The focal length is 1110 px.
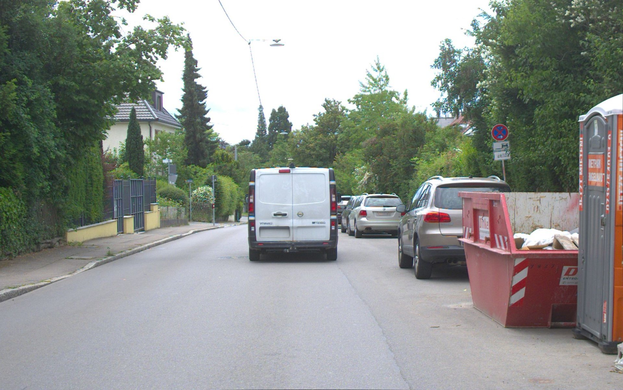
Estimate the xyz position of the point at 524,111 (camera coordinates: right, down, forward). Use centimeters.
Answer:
(522, -191, 2692)

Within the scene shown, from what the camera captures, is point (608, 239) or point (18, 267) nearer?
point (608, 239)

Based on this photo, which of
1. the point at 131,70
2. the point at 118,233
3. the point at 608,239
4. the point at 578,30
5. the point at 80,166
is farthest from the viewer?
the point at 118,233

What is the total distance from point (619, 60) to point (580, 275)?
29.5ft

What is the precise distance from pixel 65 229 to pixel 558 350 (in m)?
19.9

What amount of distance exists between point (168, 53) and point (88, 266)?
7.26m

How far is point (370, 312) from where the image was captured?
1337 cm

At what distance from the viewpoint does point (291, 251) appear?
72.0ft

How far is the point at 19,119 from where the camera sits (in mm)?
23080

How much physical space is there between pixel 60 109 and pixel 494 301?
46.7 feet

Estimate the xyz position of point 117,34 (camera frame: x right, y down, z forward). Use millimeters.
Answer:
(-4872, -3931, 28214)

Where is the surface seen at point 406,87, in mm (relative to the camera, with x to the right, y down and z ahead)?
(6743, -7089, 77024)

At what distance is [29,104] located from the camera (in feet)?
77.8

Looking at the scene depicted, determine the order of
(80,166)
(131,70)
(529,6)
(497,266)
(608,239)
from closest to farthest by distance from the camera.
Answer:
(608,239) → (497,266) → (529,6) → (131,70) → (80,166)

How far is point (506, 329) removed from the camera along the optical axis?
1188 cm

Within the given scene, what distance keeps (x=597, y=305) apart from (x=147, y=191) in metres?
34.8

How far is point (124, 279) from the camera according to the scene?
19.5m

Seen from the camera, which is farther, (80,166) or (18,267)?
(80,166)

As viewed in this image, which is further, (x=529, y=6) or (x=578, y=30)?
(x=529, y=6)

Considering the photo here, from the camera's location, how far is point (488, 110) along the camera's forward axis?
32.9 meters

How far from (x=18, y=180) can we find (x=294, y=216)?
6034 millimetres

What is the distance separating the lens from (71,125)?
27.5 metres

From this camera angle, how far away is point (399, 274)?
19594 mm
